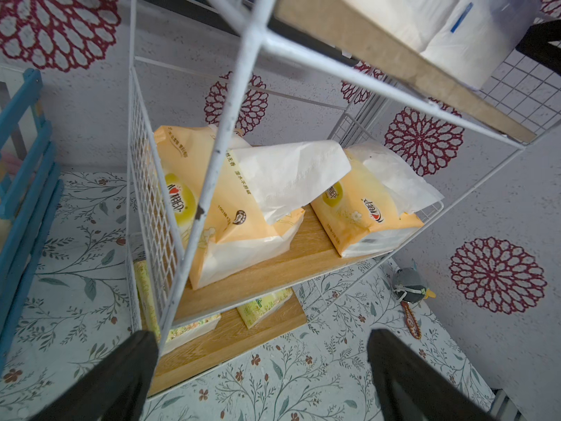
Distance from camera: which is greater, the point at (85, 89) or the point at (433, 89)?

The point at (85, 89) is farther.

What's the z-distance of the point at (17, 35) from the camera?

32.6 cm, roughly.

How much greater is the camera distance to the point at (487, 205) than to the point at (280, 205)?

by 45.4 cm

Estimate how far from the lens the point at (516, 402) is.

Looks like 62.5 cm.

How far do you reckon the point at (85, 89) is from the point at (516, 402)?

My estimate is 117.6 cm.

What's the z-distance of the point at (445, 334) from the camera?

68.4 cm or so.

